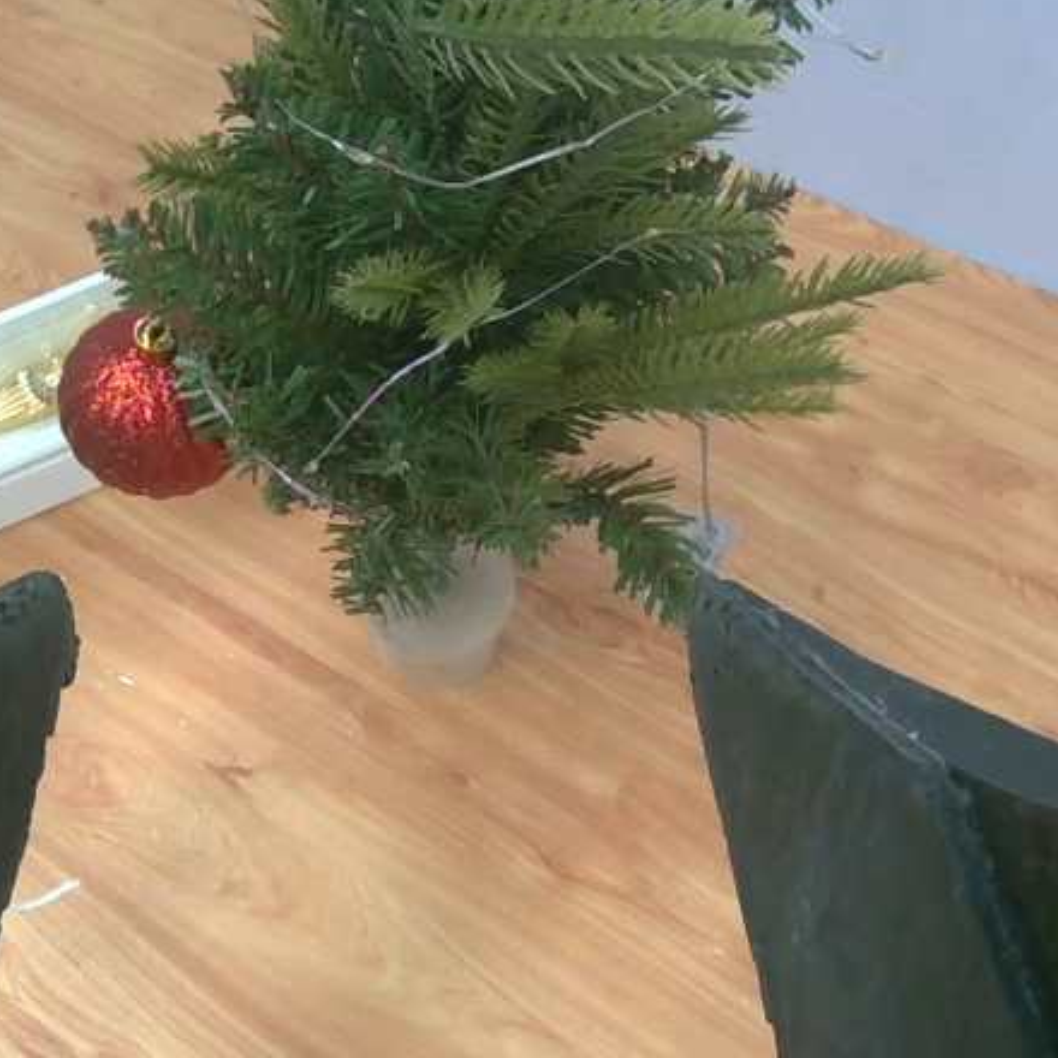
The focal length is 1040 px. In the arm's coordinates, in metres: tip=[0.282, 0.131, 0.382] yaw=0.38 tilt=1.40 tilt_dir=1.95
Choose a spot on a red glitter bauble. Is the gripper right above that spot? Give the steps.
Red glitter bauble: pixel (123, 414)
Going straight down, the gripper lands at: (413, 922)
Error right in the picture ≈ -0.075 m
Error up in the picture ≈ 0.097 m
Picture right, in the arm's axes = (cos(yaw), sin(yaw)) = (cos(0.38), sin(0.38)) = (0.929, 0.371)
Picture up, in the arm's axes = (-sin(yaw), cos(yaw)) = (-0.371, 0.929)
Move = error right * picture right + error up * picture up = -0.075 * (0.929, 0.371) + 0.097 * (-0.371, 0.929) = (-0.106, 0.062) m
New position = tip + move = (0.282, 0.131) + (-0.106, 0.062) = (0.176, 0.193) m
Distance to move = sqrt((-0.106)^2 + 0.062^2) = 0.123 m
Lined up (within 0.02 m)? 0.123 >= 0.02, so no
